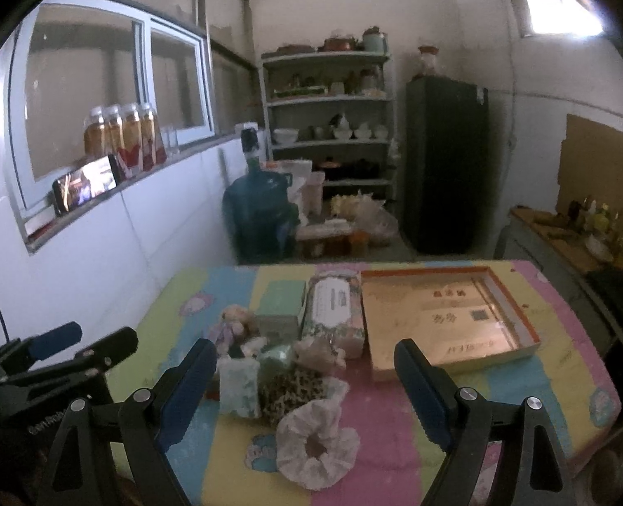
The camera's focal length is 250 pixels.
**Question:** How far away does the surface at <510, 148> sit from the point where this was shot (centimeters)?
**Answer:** 140.3 centimeters, roughly.

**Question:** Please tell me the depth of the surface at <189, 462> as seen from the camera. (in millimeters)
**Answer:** 207 millimeters or so.

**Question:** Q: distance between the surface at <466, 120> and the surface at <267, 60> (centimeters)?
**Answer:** I get 151.5 centimeters.

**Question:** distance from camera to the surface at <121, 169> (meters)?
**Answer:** Roughly 0.397 meters.

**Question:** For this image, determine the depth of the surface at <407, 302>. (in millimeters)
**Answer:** It's 431 millimeters away.

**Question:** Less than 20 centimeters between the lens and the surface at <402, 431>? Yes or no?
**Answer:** no

